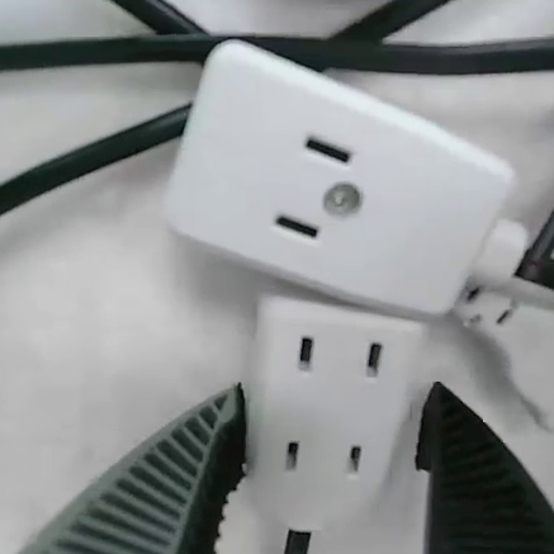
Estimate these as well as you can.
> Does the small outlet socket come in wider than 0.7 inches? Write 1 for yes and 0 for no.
1
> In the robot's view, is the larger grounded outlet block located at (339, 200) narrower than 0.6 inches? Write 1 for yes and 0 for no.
0
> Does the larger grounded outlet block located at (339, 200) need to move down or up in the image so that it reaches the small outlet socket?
down
